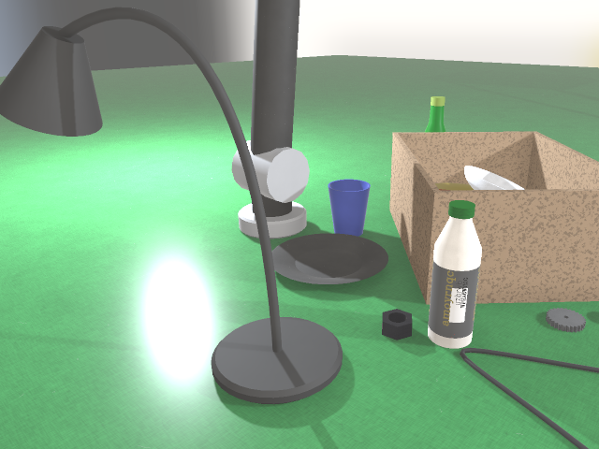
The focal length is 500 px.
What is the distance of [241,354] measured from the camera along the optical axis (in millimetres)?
597

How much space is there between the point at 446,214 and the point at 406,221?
0.209 meters

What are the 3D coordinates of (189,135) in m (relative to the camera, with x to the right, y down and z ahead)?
(-0.402, -0.329, 1.885)

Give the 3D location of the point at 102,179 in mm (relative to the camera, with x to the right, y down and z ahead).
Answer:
(-516, -119, 1366)

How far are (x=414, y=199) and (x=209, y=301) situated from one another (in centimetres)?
35.5

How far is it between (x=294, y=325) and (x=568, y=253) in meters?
0.395

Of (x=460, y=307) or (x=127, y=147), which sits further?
(x=127, y=147)

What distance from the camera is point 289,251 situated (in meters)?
0.880

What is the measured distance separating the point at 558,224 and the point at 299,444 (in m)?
0.450

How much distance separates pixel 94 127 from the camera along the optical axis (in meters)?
0.590

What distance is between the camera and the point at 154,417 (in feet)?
1.746

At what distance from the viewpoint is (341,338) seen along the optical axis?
64.9 centimetres

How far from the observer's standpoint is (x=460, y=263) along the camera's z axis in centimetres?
57.5

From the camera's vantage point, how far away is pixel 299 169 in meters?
0.950

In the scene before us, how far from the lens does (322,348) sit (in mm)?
600
